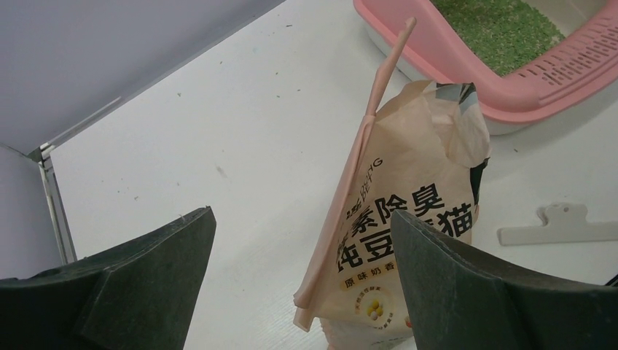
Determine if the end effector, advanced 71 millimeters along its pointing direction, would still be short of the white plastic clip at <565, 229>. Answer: yes
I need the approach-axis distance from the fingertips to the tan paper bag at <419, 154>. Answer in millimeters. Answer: approximately 62 millimeters
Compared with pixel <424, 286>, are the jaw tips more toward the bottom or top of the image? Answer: top
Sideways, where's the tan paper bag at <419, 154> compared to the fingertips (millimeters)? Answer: 73 millimeters to the right
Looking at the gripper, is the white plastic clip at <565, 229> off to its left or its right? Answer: right
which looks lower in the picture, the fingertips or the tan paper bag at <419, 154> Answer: the fingertips
